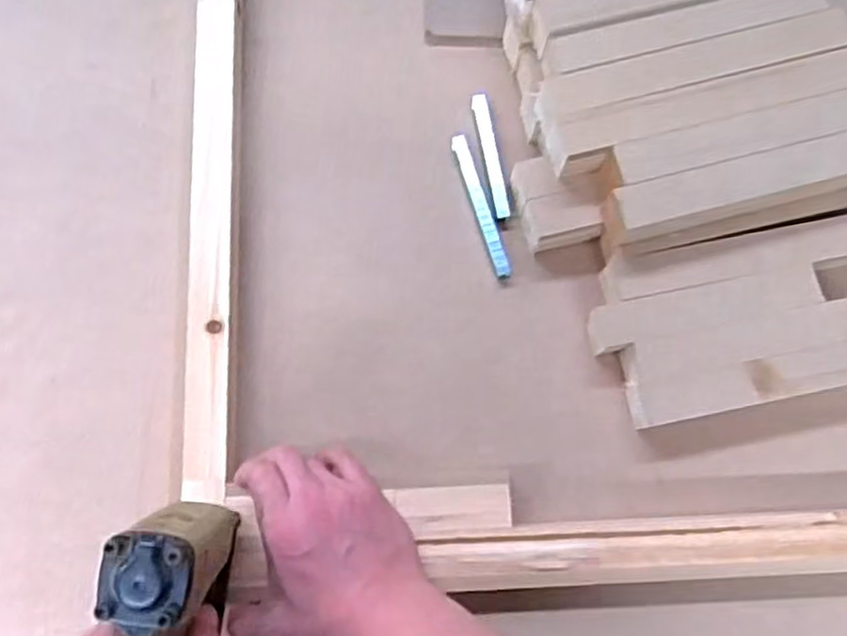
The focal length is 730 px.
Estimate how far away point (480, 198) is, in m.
0.58
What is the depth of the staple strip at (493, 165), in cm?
59.2
